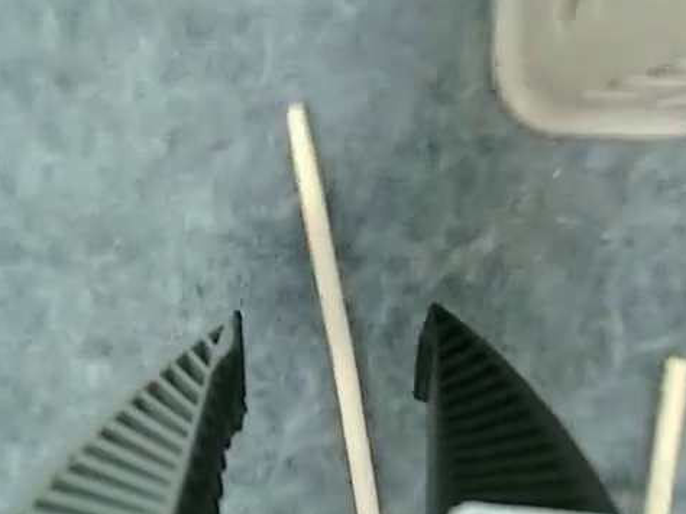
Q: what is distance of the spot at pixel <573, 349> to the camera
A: About 17.6 centimeters.
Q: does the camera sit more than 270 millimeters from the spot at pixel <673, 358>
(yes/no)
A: No.
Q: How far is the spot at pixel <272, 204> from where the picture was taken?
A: About 16.4 centimeters.
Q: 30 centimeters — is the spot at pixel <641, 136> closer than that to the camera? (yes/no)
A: Yes.
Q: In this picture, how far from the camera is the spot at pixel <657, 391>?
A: About 17.9 centimeters.
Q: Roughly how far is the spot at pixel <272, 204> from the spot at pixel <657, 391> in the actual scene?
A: About 11.4 centimeters.
